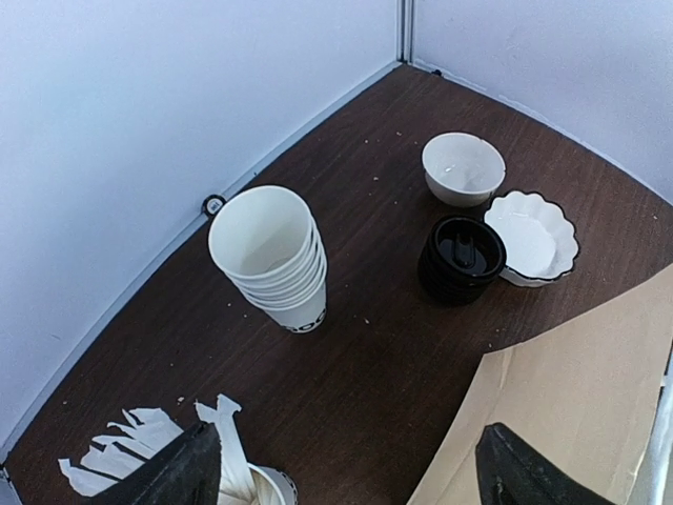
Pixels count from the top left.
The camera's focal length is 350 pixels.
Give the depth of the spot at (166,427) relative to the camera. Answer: approximately 17.0 centimeters
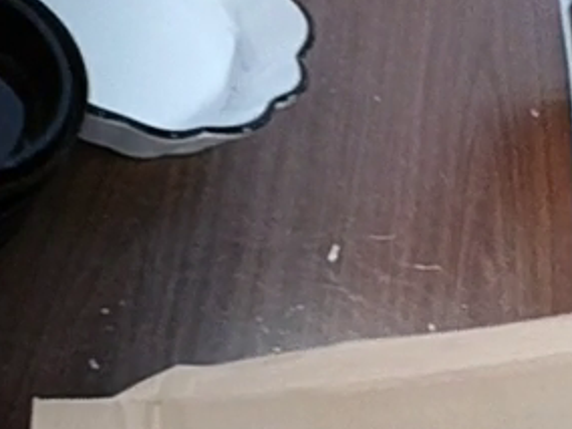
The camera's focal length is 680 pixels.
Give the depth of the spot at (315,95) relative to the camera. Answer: approximately 34.9 centimeters
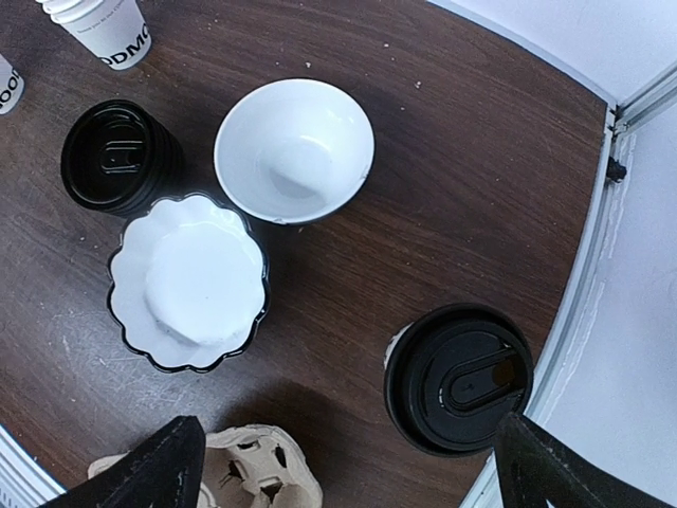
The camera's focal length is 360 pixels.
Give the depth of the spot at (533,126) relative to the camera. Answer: approximately 32.7 centimeters
